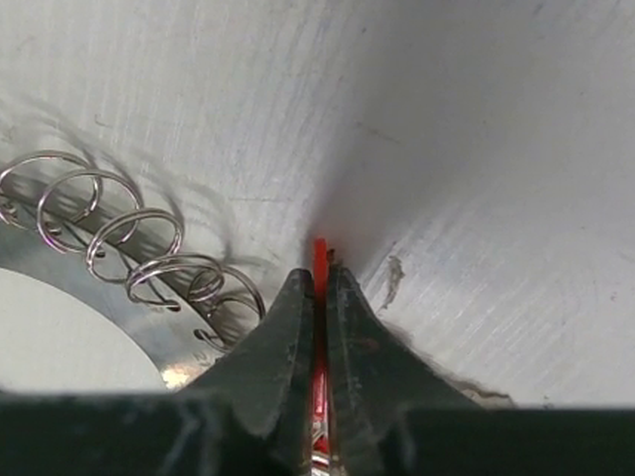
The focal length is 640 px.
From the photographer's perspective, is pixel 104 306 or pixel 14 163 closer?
pixel 14 163

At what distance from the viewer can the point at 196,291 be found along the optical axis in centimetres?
16.4

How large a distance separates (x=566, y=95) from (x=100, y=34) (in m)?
0.089

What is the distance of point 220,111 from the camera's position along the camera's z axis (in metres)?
0.130

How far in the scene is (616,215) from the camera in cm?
12.7

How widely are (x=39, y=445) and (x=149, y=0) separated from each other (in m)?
0.102

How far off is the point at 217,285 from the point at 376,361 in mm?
80

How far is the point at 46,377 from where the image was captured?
215 mm

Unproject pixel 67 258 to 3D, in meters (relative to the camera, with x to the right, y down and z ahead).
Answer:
(-0.064, 0.005, 0.164)

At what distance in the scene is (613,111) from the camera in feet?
0.369

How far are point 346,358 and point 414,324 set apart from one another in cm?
7.2

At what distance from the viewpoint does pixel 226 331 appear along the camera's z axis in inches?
6.74

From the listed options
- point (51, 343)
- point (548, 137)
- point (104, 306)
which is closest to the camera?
point (548, 137)

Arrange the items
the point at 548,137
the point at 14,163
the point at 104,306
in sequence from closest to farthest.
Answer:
the point at 548,137 → the point at 14,163 → the point at 104,306

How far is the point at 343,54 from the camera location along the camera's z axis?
0.116 metres

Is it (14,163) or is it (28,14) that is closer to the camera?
(28,14)

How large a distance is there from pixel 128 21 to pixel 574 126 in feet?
0.283

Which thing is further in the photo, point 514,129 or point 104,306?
point 104,306

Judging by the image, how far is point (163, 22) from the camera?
0.119m

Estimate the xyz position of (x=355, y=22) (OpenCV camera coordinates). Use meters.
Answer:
(0.007, -0.038, 0.111)

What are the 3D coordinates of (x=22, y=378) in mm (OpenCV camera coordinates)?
(-99, 47, 219)

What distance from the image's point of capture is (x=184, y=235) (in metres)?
0.156

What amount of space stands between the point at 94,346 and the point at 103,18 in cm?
10.9
